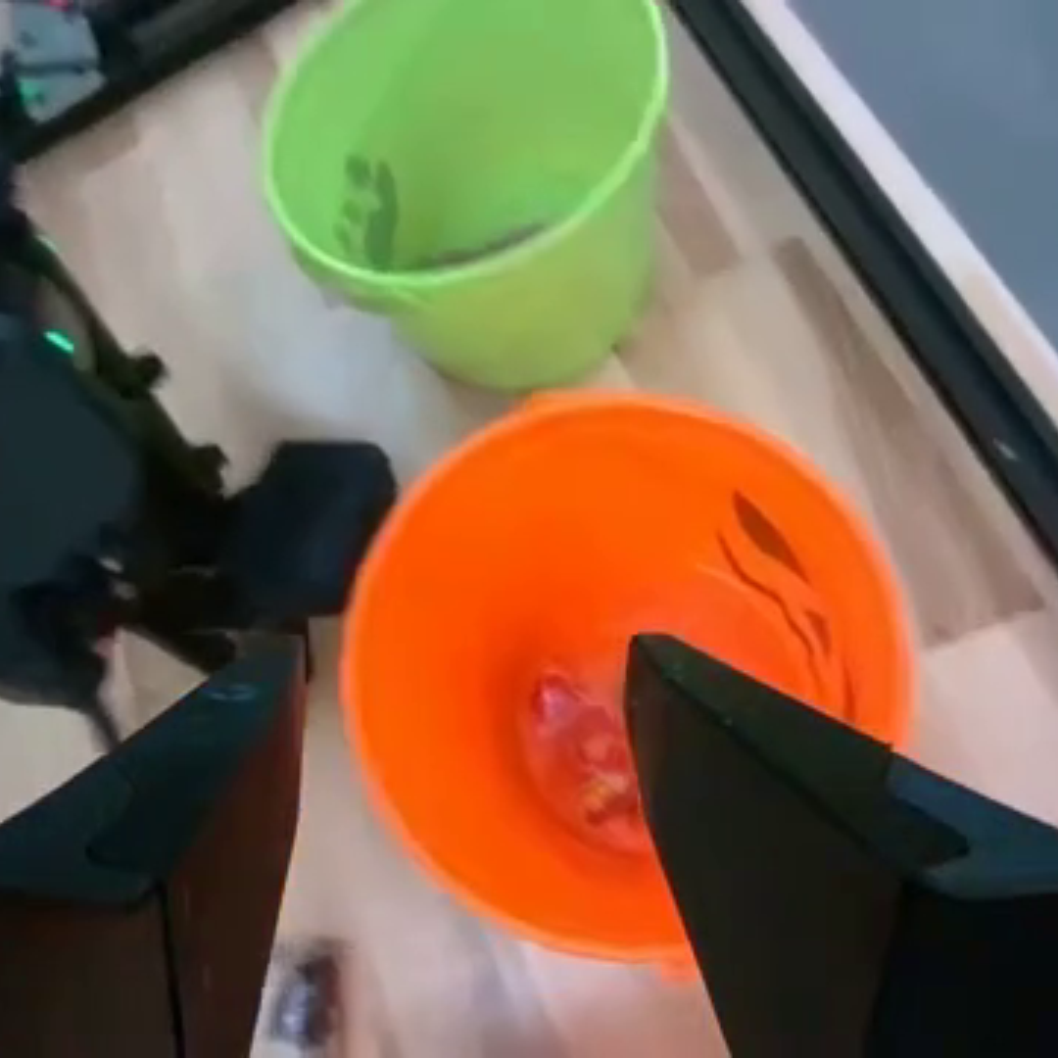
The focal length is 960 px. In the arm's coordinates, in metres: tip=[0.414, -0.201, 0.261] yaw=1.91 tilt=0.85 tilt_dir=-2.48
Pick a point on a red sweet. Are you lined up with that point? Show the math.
Red sweet: at (574, 733)
Where the gripper would land, going straight down: (683, 875)
Gap right in the image: about -0.032 m
Gap up in the image: about 0.048 m
Image right, in the arm's axes = (cos(yaw), sin(yaw)) = (cos(1.91), sin(1.91)) = (-0.333, 0.943)
Image up, in the arm's axes = (-sin(yaw), cos(yaw)) = (-0.943, -0.333)
Move = gap right * image right + gap up * image up = -0.032 * (-0.333, 0.943) + 0.048 * (-0.943, -0.333) = (-0.035, -0.046) m
New position = tip + move = (0.414, -0.201) + (-0.035, -0.046) = (0.379, -0.247) m
Distance to move = sqrt((-0.035)^2 + (-0.046)^2) = 0.058 m
Lined up (within 0.02 m)? 0.058 >= 0.02, so no
